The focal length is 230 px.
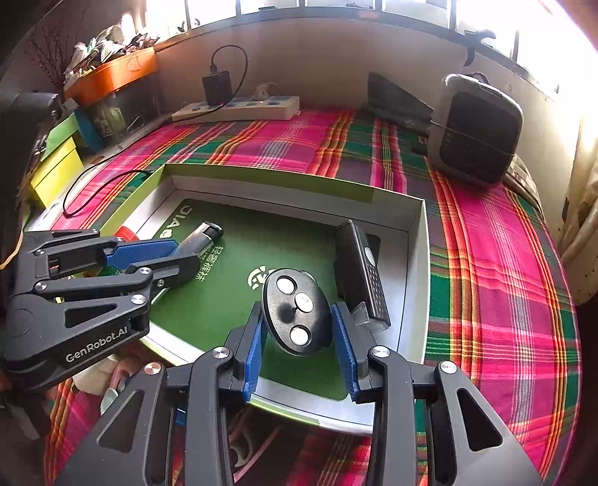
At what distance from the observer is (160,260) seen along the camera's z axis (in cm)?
11.9

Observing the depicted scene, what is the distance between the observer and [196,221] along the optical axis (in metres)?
0.186

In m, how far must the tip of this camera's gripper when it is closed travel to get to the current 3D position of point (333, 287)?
0.030

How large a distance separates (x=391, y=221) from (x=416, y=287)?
0.061m

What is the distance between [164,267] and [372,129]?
13.15 inches

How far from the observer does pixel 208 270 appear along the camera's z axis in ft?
0.510

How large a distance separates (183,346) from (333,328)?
9.2 cm

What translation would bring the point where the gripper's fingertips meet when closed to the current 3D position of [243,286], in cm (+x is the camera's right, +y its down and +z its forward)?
(-3.7, -1.3, 1.8)

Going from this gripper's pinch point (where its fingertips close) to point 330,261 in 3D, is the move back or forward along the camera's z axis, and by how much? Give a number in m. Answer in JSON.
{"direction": "forward", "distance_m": 0.028}

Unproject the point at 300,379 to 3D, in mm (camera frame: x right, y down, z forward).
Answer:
(2, 70, 111)

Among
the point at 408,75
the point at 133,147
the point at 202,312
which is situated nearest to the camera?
the point at 202,312

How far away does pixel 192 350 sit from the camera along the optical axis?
12.1 centimetres

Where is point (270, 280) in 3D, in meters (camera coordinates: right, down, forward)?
(-0.014, 0.015, 0.116)

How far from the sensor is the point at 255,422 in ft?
0.291

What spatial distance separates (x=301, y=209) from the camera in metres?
0.181

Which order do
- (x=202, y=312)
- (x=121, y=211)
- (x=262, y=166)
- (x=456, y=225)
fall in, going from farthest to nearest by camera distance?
1. (x=262, y=166)
2. (x=456, y=225)
3. (x=121, y=211)
4. (x=202, y=312)

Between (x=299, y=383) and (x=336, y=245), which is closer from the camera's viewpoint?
(x=299, y=383)

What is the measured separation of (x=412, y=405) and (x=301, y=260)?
0.392 feet

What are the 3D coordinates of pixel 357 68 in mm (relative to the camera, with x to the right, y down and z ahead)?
(108, -330, 308)

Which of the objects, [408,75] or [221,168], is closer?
[221,168]

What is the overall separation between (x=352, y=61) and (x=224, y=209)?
362 millimetres

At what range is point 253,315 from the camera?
0.105 meters

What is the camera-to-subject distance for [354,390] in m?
0.065

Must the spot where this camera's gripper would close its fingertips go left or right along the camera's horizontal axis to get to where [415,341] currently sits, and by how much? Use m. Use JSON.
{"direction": "right", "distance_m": 0.057}

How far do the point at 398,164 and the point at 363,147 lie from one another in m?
0.053

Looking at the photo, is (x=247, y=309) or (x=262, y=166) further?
(x=262, y=166)

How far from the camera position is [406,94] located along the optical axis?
0.937 feet
